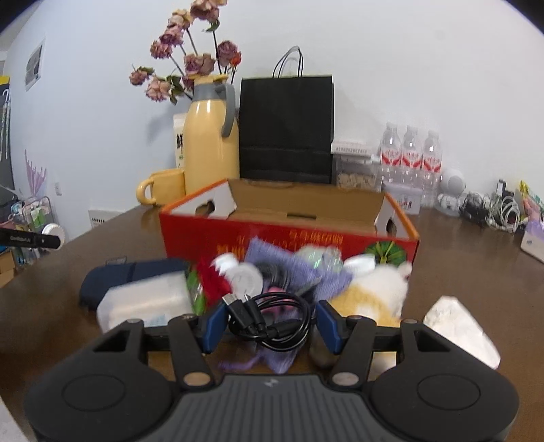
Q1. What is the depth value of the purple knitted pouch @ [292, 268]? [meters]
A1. Depth: 0.230 meters.

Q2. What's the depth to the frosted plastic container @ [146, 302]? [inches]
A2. Approximately 7.3 inches.

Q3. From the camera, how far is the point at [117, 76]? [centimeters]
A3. 76.4 centimeters, roughly.

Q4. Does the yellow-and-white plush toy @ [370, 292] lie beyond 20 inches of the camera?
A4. no

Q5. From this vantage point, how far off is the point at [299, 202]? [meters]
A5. It's roughly 0.494 meters from the lens.

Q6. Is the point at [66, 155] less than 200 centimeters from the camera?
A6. yes

